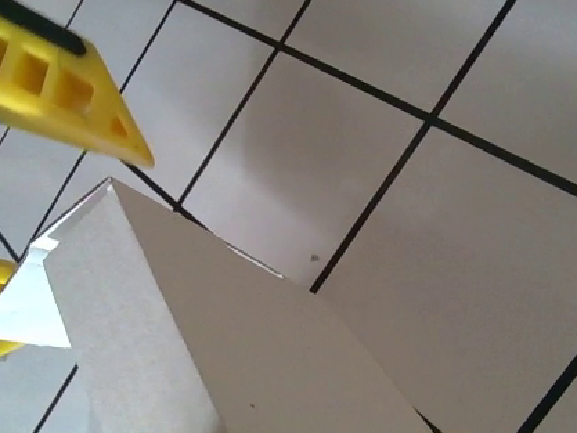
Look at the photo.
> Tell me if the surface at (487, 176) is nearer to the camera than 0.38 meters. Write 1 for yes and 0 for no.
1
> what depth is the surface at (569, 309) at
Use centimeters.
18.3 centimeters
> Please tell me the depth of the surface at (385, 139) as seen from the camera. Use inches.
9.5 inches
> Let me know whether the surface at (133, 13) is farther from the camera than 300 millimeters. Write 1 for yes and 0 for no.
1
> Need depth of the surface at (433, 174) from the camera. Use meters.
0.225 meters
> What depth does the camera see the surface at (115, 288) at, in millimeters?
114 millimeters
